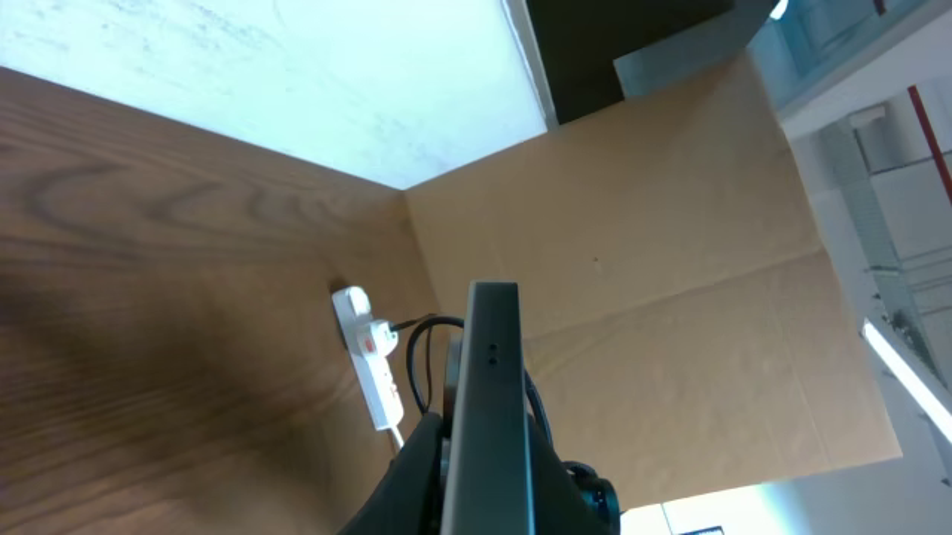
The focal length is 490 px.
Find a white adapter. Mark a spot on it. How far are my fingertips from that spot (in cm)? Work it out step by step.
Where the fingertips would meet: pixel (475, 438), depth ≈ 9.5 cm
White adapter: pixel (368, 335), depth ≈ 66.1 cm
Ahead = object depth - fingertip depth = 66.1 - 9.5 = 56.6 cm
Right of the fingertips ≈ -15.2 cm
Down from the fingertips ≈ 5.8 cm
Distance = sqrt(ahead^2 + right^2 + down^2) = sqrt(56.6^2 + (-15.2)^2 + 5.8^2) = 58.9 cm
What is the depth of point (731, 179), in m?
0.930
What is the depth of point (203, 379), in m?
0.435
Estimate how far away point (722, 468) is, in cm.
95.8
